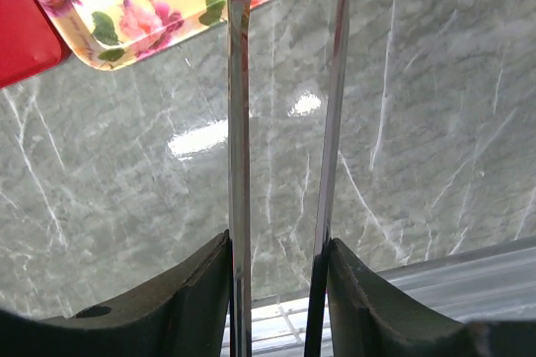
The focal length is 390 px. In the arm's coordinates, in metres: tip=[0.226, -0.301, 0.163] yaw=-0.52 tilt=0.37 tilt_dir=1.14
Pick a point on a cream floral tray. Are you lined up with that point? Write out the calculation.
Cream floral tray: pixel (117, 10)
Going straight down, the gripper lands at: (297, 118)
Error right in the image ≈ -0.117 m
Error up in the image ≈ 0.071 m
Image right, in the arm's axes = (cos(yaw), sin(yaw)) = (cos(-0.52), sin(-0.52)) = (0.868, -0.497)
Image up, in the arm's axes = (-sin(yaw), cos(yaw)) = (0.497, 0.868)
Move = error right × image right + error up × image up = -0.117 × (0.868, -0.497) + 0.071 × (0.497, 0.868) = (-0.066, 0.120) m
New position = tip + move = (0.226, -0.301) + (-0.066, 0.120) = (0.160, -0.181) m
Length of the move = √((-0.066)² + 0.120²) = 0.137 m
Lined up (within 0.02 m)? 0.137 ≥ 0.02, so no
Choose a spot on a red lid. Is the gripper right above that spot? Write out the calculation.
Red lid: pixel (22, 46)
Going straight down, the gripper lands at: (297, 118)
Error right in the image ≈ -0.194 m
Error up in the image ≈ 0.048 m
Image right, in the arm's axes = (cos(yaw), sin(yaw)) = (cos(-0.52), sin(-0.52)) = (0.868, -0.497)
Image up, in the arm's axes = (-sin(yaw), cos(yaw)) = (0.497, 0.868)
Move = error right × image right + error up × image up = -0.194 × (0.868, -0.497) + 0.048 × (0.497, 0.868) = (-0.145, 0.138) m
New position = tip + move = (0.226, -0.301) + (-0.145, 0.138) = (0.081, -0.163) m
Length of the move = √((-0.145)² + 0.138²) = 0.200 m
Lined up (within 0.02 m)? 0.200 ≥ 0.02, so no
